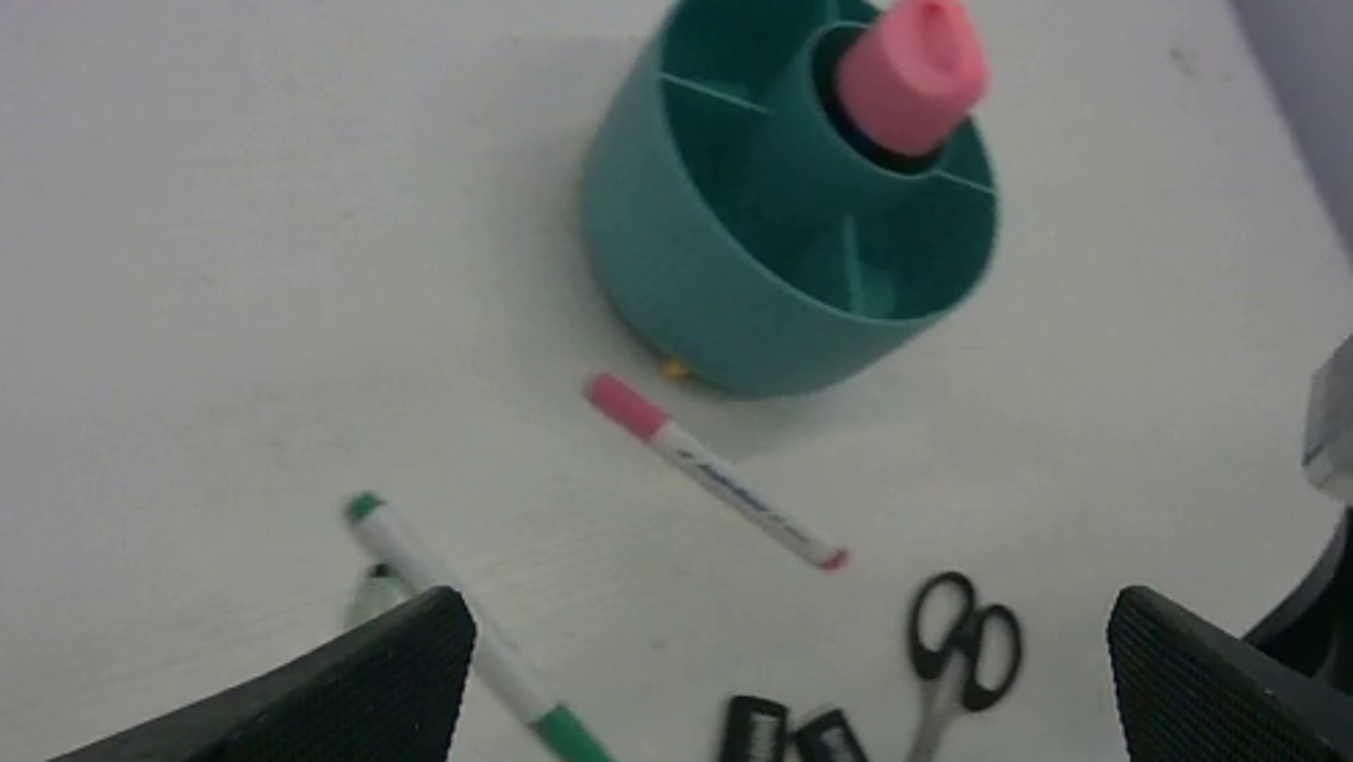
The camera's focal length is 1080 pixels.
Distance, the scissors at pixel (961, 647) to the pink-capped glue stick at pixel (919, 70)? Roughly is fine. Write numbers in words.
two hundred forty millimetres
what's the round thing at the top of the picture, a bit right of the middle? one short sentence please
it's a teal desk organizer with divided compartments.
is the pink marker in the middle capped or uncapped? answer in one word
capped
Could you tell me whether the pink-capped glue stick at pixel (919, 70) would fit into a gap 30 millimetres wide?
nope
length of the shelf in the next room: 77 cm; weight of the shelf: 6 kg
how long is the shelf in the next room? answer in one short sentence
the shelf in the next room is 77 cm long.
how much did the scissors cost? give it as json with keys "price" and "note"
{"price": null, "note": "can't tell the price from a photo"}
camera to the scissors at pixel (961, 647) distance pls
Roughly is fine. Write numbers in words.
four hundred sixty-two millimetres
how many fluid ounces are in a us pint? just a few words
16 fluid ounces
